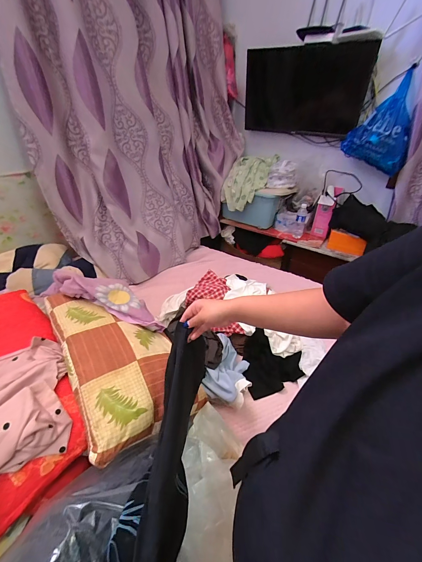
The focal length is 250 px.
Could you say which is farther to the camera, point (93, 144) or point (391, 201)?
point (391, 201)

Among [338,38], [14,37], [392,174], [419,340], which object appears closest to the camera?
[419,340]

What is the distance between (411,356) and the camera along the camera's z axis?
0.185 meters

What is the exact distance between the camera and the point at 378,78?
118.4 cm

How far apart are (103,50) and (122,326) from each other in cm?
121.1

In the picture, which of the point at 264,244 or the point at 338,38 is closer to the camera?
the point at 338,38

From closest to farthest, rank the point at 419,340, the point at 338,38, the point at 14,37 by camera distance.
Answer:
the point at 419,340 → the point at 14,37 → the point at 338,38

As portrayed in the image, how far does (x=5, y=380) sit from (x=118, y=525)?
45.2 centimetres

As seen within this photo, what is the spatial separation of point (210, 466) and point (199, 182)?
1.514 metres

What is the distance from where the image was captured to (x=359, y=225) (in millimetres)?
1413

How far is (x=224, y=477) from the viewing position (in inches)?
21.93

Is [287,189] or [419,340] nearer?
[419,340]

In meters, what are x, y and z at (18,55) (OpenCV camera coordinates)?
(-0.717, -0.841, 0.934)

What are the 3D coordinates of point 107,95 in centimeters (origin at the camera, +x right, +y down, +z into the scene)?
(-46.9, -84.5, 113.8)

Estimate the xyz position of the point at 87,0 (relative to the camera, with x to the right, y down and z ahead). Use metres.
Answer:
(-0.501, -1.135, 1.013)

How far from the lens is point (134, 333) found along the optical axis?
2.526 feet

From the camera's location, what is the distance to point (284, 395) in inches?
34.27

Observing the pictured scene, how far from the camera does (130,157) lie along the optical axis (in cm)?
128.3

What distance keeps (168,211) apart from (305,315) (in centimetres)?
115.9

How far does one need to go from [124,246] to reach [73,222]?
26.7 centimetres

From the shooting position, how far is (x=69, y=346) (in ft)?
2.281

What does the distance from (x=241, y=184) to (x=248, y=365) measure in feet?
3.705

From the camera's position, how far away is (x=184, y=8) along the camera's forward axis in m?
1.268
